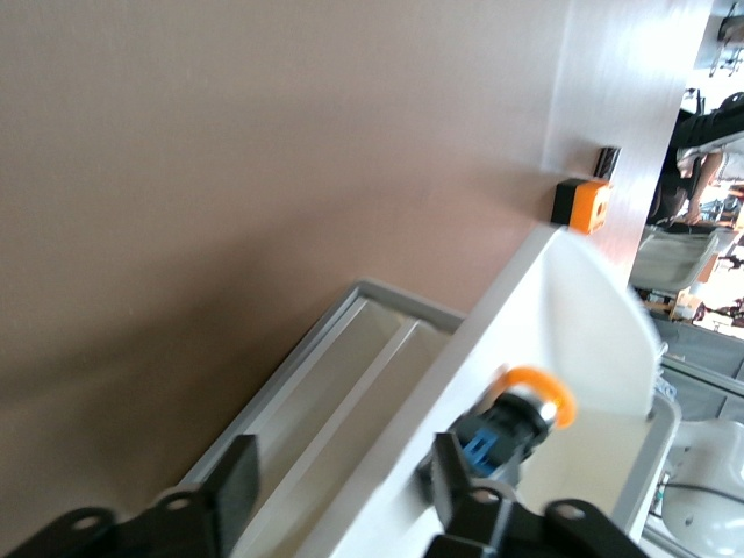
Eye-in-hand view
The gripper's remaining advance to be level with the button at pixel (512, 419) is 9.2 centimetres.
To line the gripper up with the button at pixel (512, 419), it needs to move 8.8 centimetres to the right.
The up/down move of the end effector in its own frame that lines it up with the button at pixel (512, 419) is 2.3 centimetres down.
